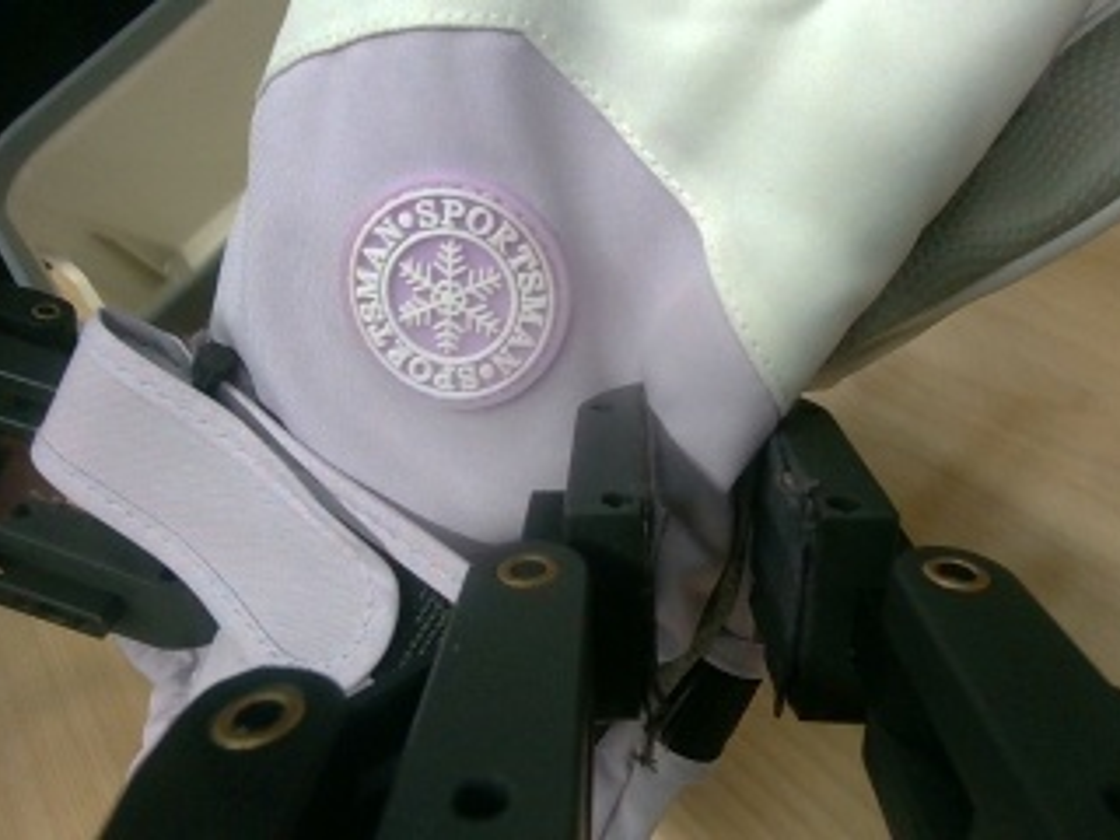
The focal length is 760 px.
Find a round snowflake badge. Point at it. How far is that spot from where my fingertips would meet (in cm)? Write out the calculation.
Where the fingertips would meet: at (681, 463), depth ≈ 11.2 cm
Round snowflake badge: at (456, 295), depth ≈ 8.8 cm
Ahead = object depth - fingertip depth = 8.8 - 11.2 = -2.4 cm
Right of the fingertips ≈ -2.8 cm
Down from the fingertips ≈ -2.1 cm
Distance = √(ahead² + right² + down²) = √((-2.4)² + (-2.8)² + (-2.1)²) = 4.2 cm
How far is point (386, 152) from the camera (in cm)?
8.6
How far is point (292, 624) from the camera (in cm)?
9.9
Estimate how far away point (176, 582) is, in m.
0.131
